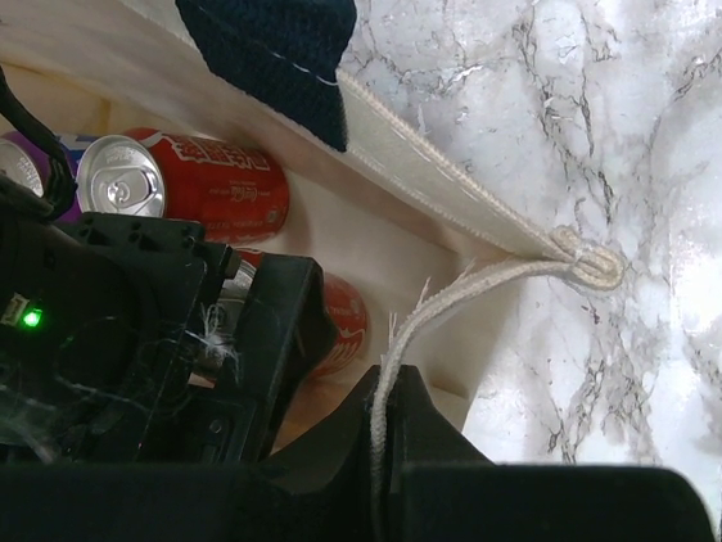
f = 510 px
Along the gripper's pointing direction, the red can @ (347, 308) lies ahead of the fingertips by 11.9 cm.
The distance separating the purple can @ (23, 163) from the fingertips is 24.4 cm.
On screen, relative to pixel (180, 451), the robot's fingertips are higher.
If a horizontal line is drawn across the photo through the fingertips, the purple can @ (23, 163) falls above it.
